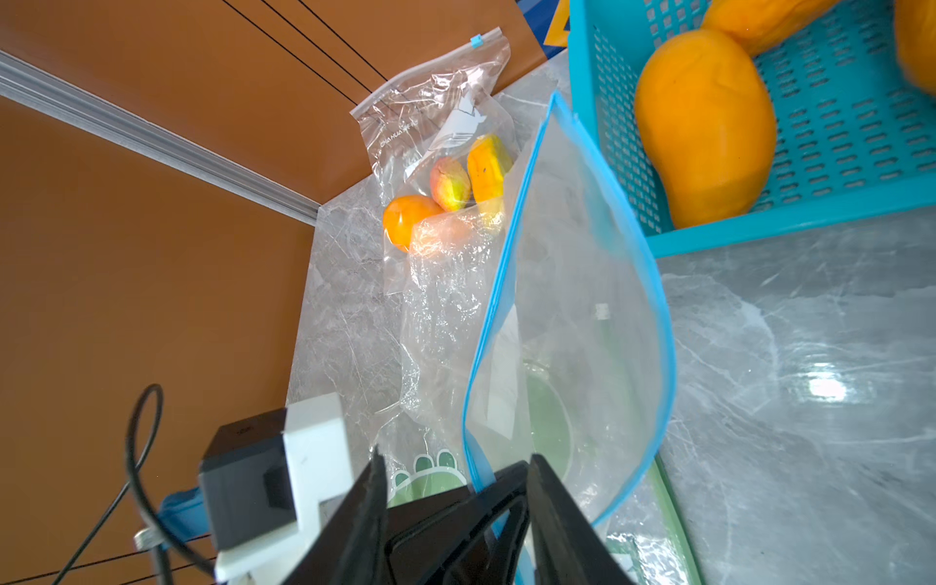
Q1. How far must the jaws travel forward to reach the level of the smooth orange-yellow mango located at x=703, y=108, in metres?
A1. 0.201 m from the fingertips.

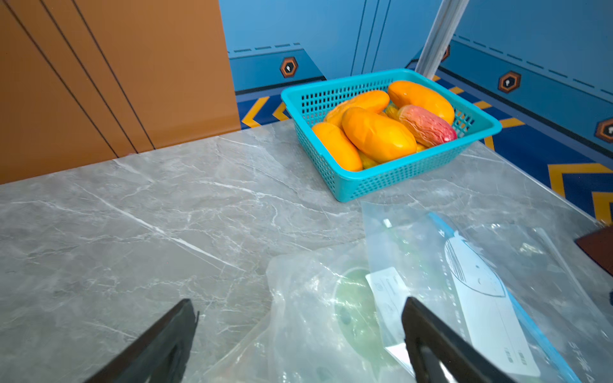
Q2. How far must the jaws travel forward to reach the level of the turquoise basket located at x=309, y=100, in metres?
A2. 0.436 m from the fingertips.

